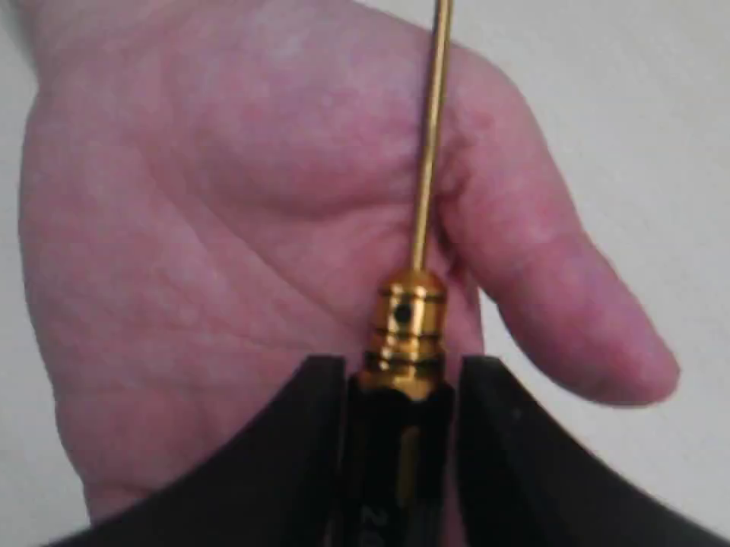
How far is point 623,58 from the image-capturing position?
1.125 ft

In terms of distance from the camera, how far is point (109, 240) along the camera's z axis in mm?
121

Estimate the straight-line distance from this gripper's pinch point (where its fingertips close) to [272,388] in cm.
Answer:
2.3

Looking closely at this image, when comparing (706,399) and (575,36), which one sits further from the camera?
(575,36)

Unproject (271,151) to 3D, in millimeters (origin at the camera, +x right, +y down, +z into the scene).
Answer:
(-15, -20, 112)

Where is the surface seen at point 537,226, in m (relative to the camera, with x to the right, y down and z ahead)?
(0.028, -0.007, 0.107)

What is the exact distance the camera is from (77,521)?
0.27m

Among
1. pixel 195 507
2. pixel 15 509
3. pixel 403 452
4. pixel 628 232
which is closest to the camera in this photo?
pixel 195 507

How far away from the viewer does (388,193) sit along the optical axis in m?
0.11

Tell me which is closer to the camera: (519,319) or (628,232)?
(519,319)

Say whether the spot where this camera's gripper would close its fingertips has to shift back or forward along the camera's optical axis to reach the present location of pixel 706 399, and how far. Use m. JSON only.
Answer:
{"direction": "forward", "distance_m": 0.166}

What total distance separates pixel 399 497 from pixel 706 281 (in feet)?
0.82

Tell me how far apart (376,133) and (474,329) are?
43 mm

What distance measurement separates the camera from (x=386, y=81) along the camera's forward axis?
108 millimetres

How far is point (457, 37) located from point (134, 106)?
0.26 m

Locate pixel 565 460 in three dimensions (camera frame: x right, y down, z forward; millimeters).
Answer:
(24, 22, 82)

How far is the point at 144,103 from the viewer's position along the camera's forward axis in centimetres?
11.8

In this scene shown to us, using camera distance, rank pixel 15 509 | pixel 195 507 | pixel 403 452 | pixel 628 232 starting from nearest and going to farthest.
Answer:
1. pixel 195 507
2. pixel 403 452
3. pixel 15 509
4. pixel 628 232

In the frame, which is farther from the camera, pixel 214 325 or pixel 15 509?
pixel 15 509

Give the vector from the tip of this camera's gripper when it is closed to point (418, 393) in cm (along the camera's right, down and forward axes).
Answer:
(0.2, -0.4, -1.2)

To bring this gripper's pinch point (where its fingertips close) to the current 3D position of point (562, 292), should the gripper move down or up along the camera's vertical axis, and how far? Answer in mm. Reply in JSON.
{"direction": "up", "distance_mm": 21}

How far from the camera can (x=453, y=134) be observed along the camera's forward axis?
4.38 inches

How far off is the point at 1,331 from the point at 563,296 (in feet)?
0.87

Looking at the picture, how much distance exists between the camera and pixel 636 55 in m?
0.34

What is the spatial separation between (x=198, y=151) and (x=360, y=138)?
29 mm

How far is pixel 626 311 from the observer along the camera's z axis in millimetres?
104

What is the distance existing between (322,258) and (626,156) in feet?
0.82
